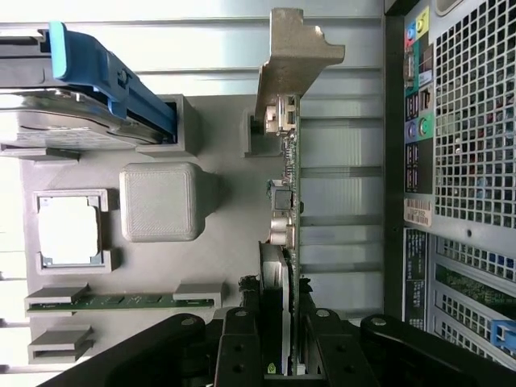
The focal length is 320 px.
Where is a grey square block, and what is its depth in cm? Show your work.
Location: (162, 201)
Edge pixels: (173, 161), (173, 241)
Size in the image = 241 - 161 = 80 px
Real size ~ 2.9 cm
Distance = focal length * real size / size in the image = 320 * 2.9 / 80 = 11.6 cm
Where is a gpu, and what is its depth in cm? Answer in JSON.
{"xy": [287, 201], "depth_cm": 14.5}
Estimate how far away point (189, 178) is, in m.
0.113
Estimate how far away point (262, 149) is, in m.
0.235
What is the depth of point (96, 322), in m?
0.255
